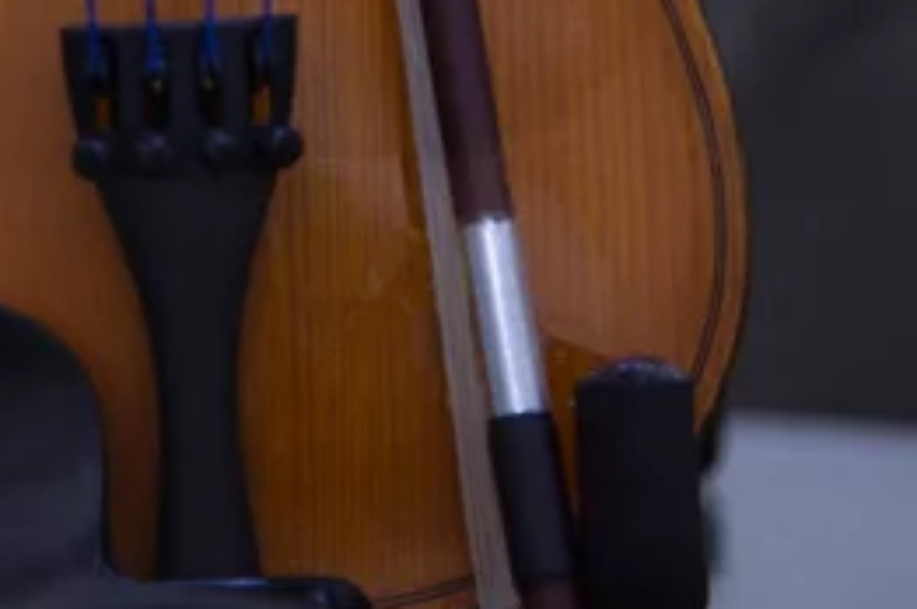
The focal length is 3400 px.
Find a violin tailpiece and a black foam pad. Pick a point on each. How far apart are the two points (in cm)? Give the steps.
Violin tailpiece: pixel (190, 236), depth ≈ 57.2 cm
Black foam pad: pixel (642, 519), depth ≈ 54.6 cm
Difference in the image plane ≈ 8.5 cm
Depth difference = 57.2 − 54.6 = 2.6 cm
Straight-line distance = √(difference in the image plane² + depth difference²) = √(8.5² + 2.6²) = 8.9 cm
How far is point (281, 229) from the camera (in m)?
0.589
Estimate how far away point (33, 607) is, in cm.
54.0
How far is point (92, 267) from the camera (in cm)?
58.7
